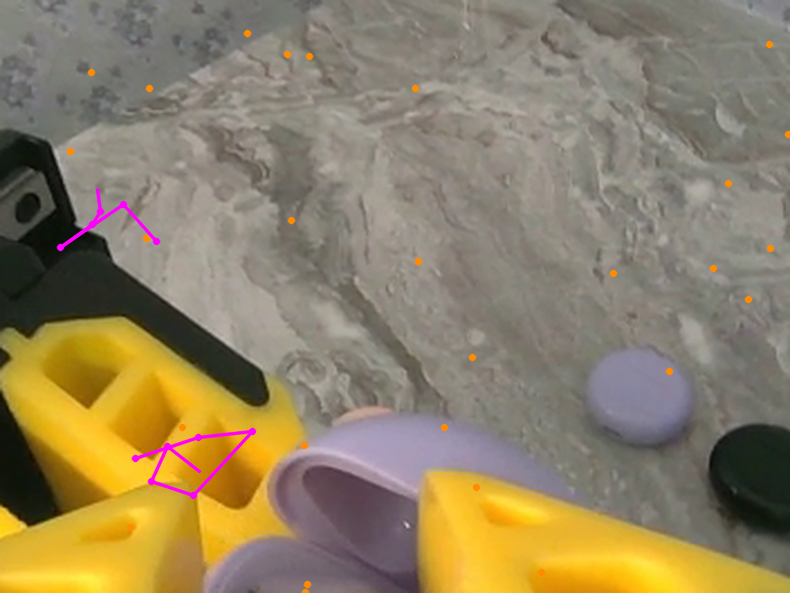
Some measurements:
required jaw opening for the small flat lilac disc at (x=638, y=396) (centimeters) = 4.9
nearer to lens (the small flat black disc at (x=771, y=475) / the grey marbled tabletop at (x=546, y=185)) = small flat black disc
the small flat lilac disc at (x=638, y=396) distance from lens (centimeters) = 42.4
